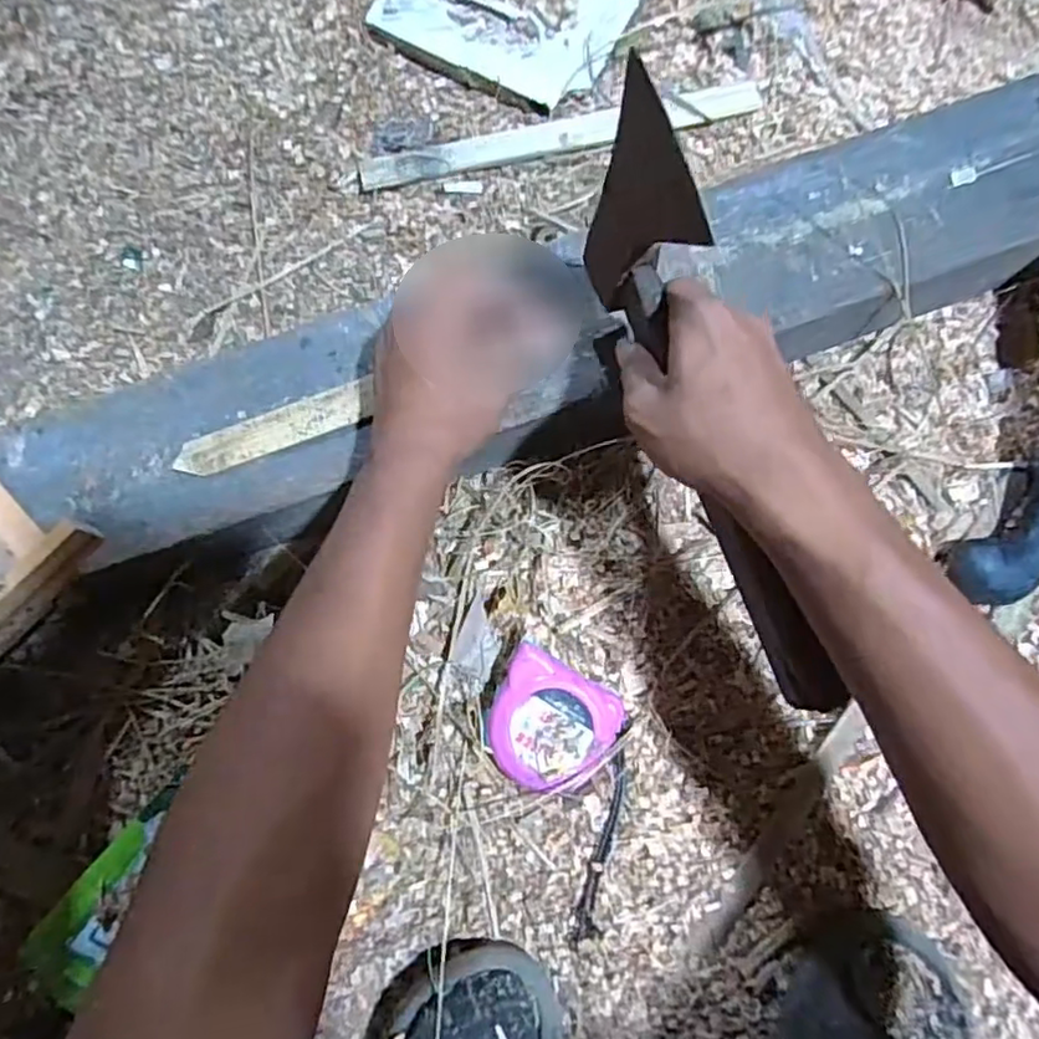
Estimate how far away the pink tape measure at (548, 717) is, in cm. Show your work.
Edges: (497, 687), (611, 755)
True span: about 8.2 cm
Span in the image = sqrt((611 - 497)^2 + (755 - 687)^2) = 133 px
Focal length: about 730 px
Distance = focal length * true span / span in the image = 730 * 8.2 / 133 = 45.0 cm
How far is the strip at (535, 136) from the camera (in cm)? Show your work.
Edges: (358, 178), (760, 96)
True span: about 30.5 cm
Span in the image = sqrt((760 - 358)^2 + (178 - 96)^2) = 410 px
Distance = focal length * true span / span in the image = 730 * 30.5 / 410 = 54.3 cm
